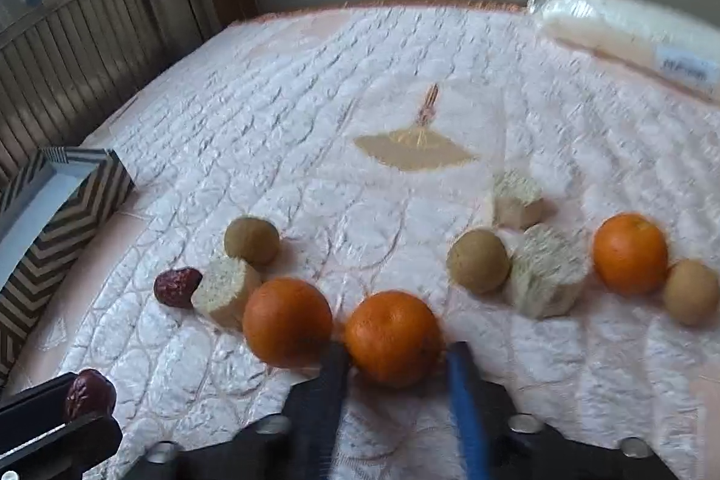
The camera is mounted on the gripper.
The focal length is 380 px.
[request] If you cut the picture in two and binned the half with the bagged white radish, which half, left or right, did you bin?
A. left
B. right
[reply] B. right
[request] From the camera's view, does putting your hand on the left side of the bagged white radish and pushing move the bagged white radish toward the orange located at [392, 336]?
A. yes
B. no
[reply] B. no
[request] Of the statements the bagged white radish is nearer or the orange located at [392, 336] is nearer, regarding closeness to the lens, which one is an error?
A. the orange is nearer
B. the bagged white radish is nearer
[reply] B. the bagged white radish is nearer
